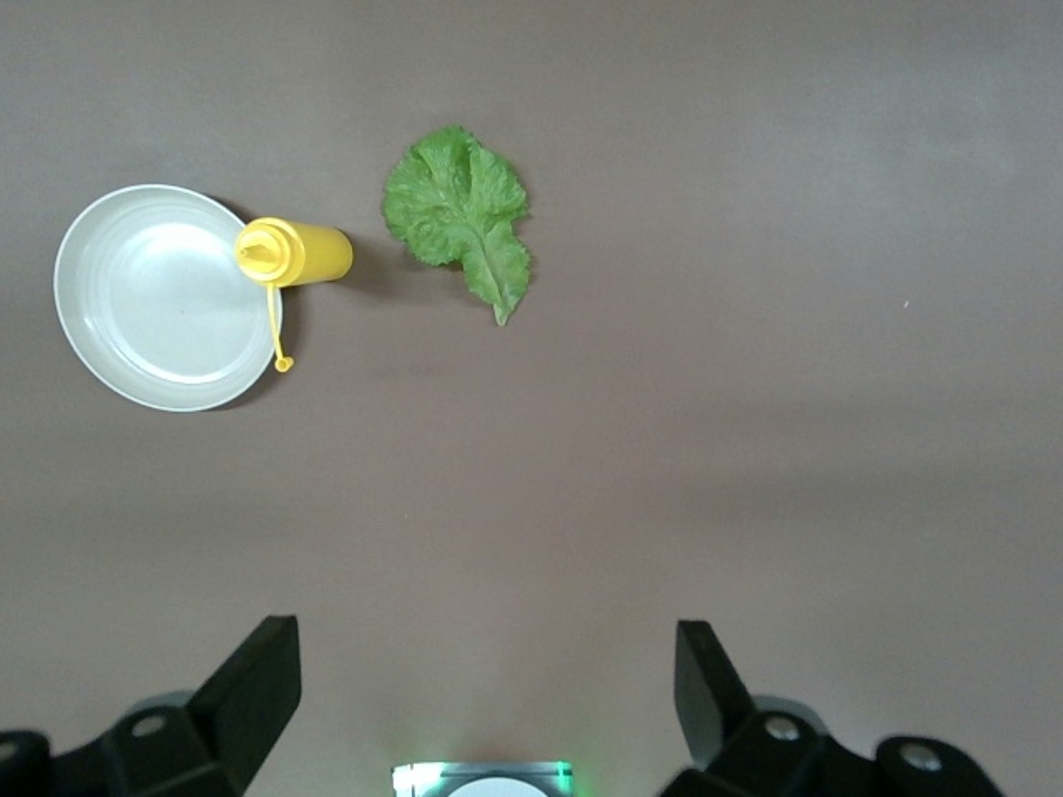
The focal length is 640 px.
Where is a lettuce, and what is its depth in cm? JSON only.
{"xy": [459, 213], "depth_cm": 56.3}
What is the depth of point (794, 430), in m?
0.619
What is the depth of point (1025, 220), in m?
0.571
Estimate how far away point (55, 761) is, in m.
0.105
